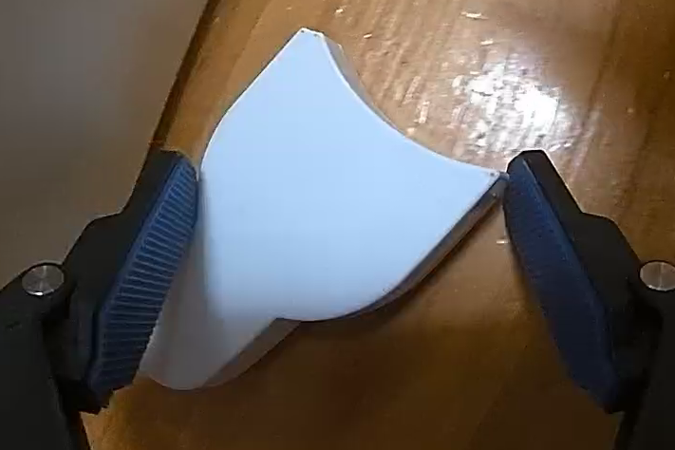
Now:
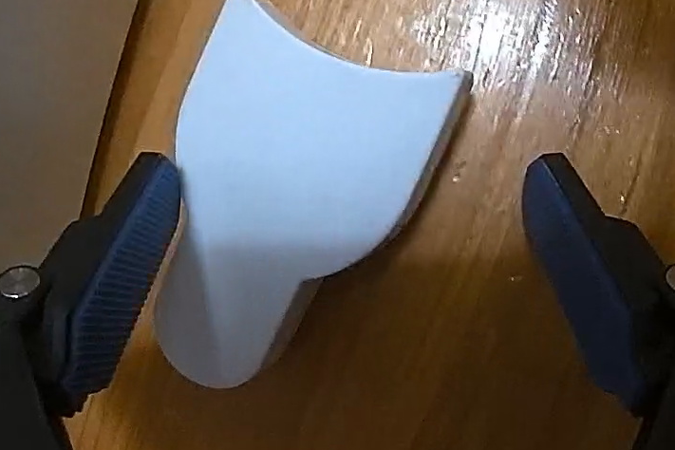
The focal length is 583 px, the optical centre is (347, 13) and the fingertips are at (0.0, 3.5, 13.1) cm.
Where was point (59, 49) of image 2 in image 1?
[113, 76]
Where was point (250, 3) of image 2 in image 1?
[316, 39]
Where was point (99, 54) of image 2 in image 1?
[149, 85]
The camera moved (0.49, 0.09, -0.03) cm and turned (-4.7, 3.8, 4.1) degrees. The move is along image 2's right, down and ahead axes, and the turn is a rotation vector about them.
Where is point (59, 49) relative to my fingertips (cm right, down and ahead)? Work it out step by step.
Match in image 1: (113, 76)
Lens distortion: too large to triangulate
Depth by eye ≈ 11.9 cm
Right of the camera ≈ -6.4 cm
Down from the camera ≈ 0.8 cm
Offset = (right, down, depth) − fingertips = (-6.4, 0.8, 11.9) − (0.0, 3.5, 13.1) = (-6.4, -2.7, -1.2) cm
Is that point where the fingertips would close? no
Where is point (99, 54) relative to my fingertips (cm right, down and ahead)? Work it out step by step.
Match in image 1: (149, 85)
Lens distortion: too large to triangulate
Depth by eye ≈ 13.7 cm
Right of the camera ≈ -6.2 cm
Down from the camera ≈ 1.0 cm
Offset = (right, down, depth) − fingertips = (-6.2, 1.0, 13.7) − (0.0, 3.5, 13.1) = (-6.2, -2.5, 0.6) cm
Is that point where the fingertips would close? no
